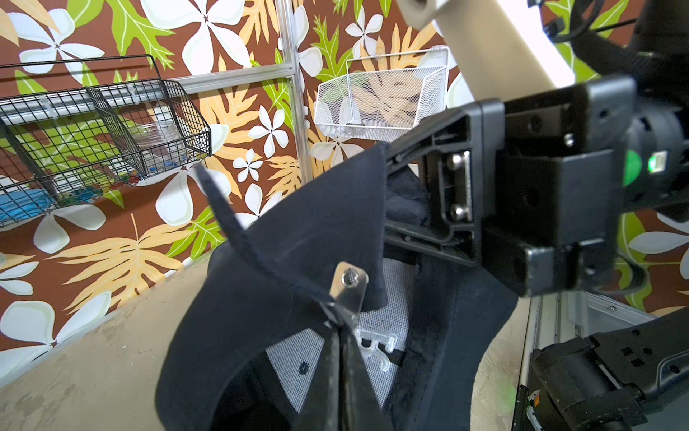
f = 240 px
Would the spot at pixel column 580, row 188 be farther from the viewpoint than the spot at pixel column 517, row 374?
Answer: no
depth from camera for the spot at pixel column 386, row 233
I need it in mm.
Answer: 115
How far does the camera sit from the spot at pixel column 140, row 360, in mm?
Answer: 443
